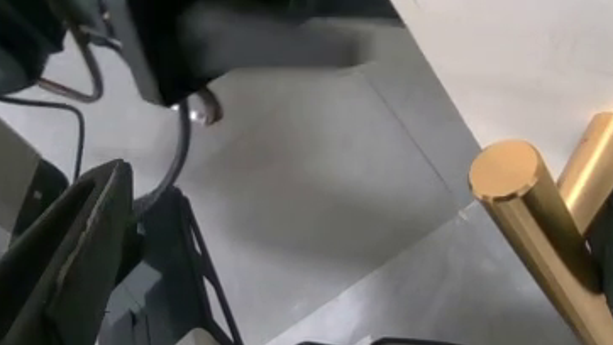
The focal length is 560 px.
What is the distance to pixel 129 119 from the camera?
719mm

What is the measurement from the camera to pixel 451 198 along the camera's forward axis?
88.7 cm

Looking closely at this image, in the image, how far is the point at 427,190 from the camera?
86.6 cm

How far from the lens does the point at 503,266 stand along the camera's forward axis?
81.2 centimetres

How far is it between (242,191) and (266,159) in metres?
0.07

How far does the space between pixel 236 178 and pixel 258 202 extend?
0.06 meters

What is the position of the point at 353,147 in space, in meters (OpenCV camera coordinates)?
(0.065, -0.034, 0.790)

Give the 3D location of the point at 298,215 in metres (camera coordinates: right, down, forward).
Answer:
(-0.012, 0.067, 0.857)

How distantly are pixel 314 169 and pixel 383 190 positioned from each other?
121mm

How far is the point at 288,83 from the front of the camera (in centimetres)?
71.4

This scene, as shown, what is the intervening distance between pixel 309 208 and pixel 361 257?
6.22 inches

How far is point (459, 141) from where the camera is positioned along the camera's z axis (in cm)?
81.4

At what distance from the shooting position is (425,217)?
0.91 meters

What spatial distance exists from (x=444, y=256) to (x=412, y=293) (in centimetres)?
7.8

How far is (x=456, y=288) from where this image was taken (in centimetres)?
83.1

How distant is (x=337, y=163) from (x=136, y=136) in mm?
279

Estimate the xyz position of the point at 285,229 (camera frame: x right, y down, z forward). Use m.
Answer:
(-0.034, 0.089, 0.870)

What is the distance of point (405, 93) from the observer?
74.3 centimetres
